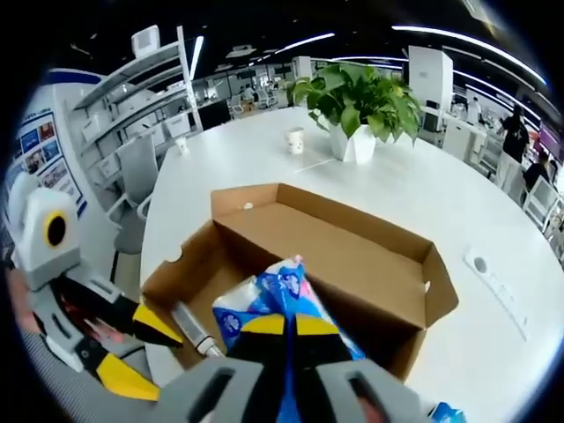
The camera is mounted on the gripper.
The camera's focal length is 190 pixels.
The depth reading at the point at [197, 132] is 151.4 cm.
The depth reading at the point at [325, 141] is 65.8 cm.
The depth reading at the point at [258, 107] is 459.8 cm.
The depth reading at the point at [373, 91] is 32.2 cm.
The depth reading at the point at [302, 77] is 37.5 cm.
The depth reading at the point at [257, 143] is 72.6 cm.
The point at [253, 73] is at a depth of 418.5 cm.
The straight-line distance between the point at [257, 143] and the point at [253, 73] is 566.6 cm.
